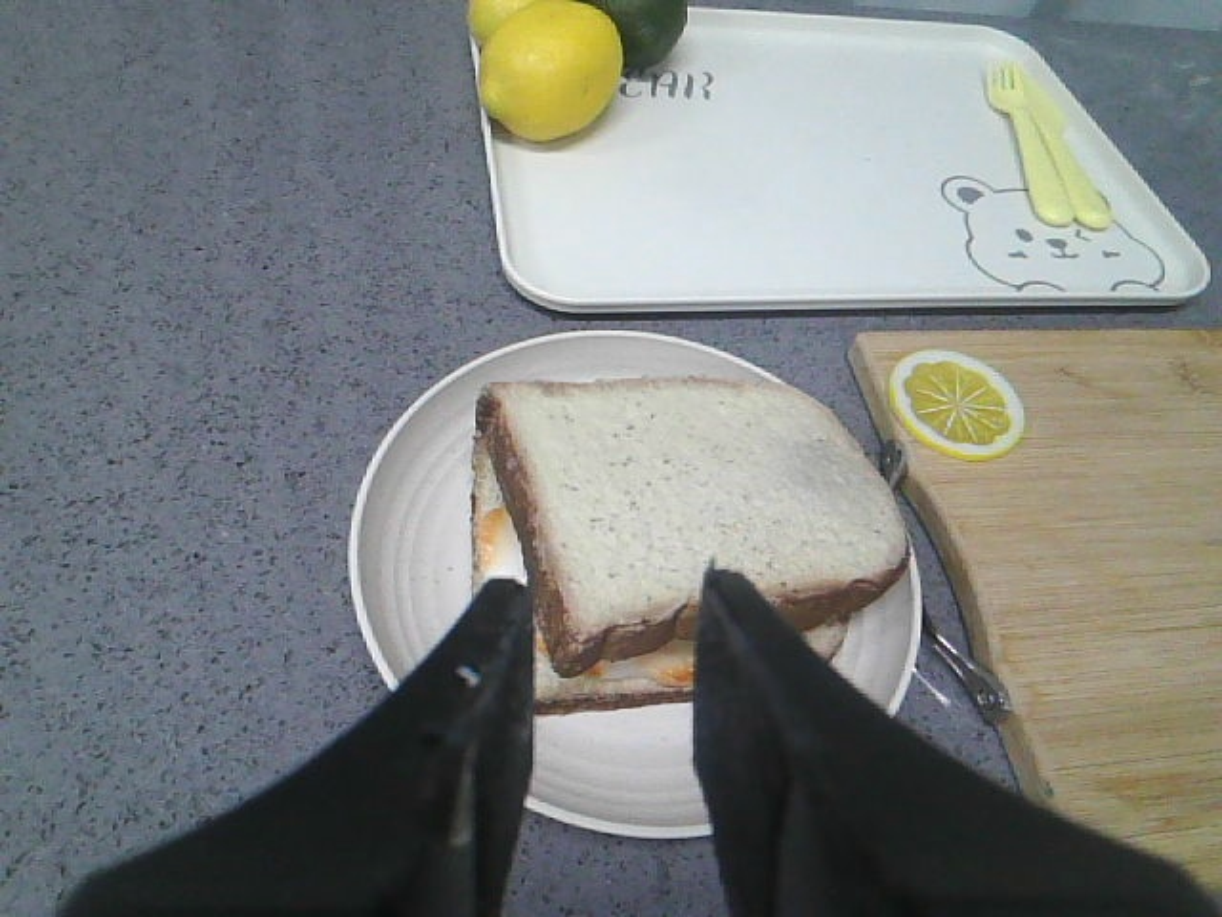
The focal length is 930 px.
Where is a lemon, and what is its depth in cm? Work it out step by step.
Pixel: (951, 400)
Edge pixels: (892, 372), (1020, 436)
Size in the image = sqrt((1020 - 892)^2 + (436 - 372)^2) = 143 px
Actual size: about 5.8 cm
Distance = focal length * actual size / size in the image = 930 * 5.8 / 143 = 37.7 cm
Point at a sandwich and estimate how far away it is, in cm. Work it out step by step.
Pixel: (621, 486)
Edge pixels: (474, 549), (906, 536)
Size in the image = sqrt((906 - 474)^2 + (549 - 536)^2) = 432 px
Actual size: about 15.0 cm
Distance = focal length * actual size / size in the image = 930 * 15.0 / 432 = 32.3 cm
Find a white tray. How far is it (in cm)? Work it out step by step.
Pixel: (812, 161)
Edge pixels: (488, 162), (1120, 153)
Size in the image = sqrt((1120 - 488)^2 + (162 - 153)^2) = 632 px
Actual size: about 37.6 cm
Distance = focal length * actual size / size in the image = 930 * 37.6 / 632 = 55.3 cm
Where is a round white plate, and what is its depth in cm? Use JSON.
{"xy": [613, 772], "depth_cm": 29.9}
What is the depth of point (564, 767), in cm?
29.7
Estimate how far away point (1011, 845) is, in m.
0.06
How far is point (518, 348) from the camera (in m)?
0.37
